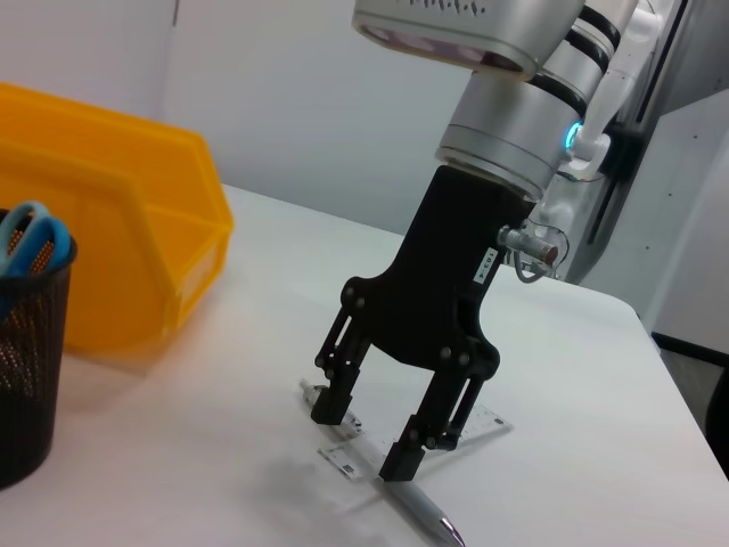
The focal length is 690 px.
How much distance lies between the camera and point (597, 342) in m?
0.658

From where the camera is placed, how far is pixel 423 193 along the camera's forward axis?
903 millimetres

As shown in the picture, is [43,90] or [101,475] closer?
[101,475]

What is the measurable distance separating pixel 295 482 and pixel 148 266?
0.146 meters

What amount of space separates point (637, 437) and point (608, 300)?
30.8 cm

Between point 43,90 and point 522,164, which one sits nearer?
point 522,164

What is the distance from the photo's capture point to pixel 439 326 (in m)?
0.318

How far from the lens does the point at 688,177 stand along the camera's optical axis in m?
1.952

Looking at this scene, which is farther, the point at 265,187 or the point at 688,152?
the point at 688,152

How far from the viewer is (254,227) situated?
2.377ft

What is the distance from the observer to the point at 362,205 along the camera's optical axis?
2.973 ft

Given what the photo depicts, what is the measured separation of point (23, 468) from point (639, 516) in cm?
33.5

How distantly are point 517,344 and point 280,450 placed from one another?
0.289 m

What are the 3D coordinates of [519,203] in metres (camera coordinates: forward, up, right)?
(0.313, 0.033, 0.073)

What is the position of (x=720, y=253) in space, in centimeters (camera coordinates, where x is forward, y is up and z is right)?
(282.8, 9.3, 146.6)

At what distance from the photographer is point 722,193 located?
2748 mm

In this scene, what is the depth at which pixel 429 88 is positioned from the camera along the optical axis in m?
0.857

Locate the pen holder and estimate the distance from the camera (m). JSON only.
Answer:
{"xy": [30, 342], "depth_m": 0.292}
